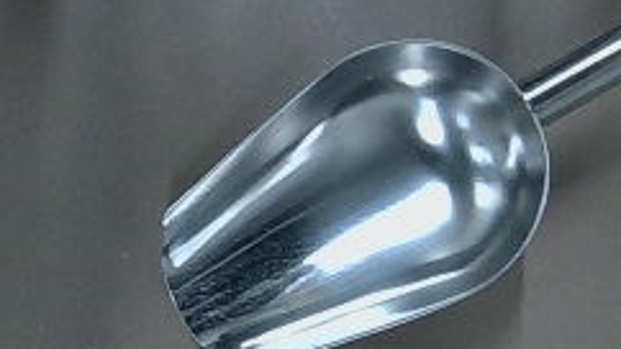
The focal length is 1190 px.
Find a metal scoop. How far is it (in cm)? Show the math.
Pixel: (383, 198)
Edges: (426, 42), (526, 242)
Span in the image = √((526 - 426)² + (242 - 42)²) = 224 px
Physical span ≈ 8.0 cm
Depth = focal length · physical span / span in the image = 1190 · 8.0 / 224 = 42.5 cm
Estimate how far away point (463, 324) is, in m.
0.457
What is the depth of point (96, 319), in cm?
46.8
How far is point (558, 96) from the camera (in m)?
0.420
